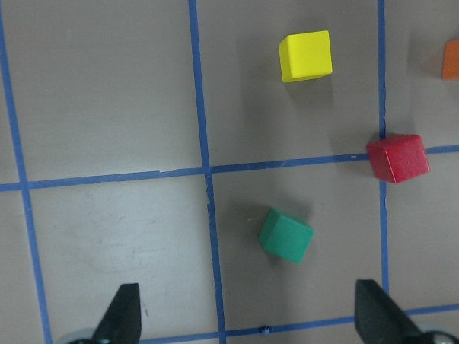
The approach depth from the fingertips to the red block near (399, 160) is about twenty-eight centimetres.
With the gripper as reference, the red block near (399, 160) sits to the right.
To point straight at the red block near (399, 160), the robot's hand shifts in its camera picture up.
